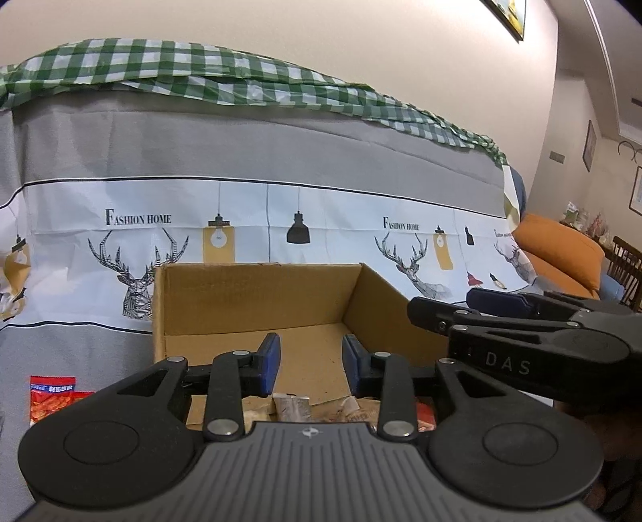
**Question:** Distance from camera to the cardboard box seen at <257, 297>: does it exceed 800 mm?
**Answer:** nope

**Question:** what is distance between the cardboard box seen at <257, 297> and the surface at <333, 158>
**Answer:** ~40 cm

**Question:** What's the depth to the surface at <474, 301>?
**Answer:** ~20 cm

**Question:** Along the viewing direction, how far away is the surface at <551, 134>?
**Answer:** ~205 cm

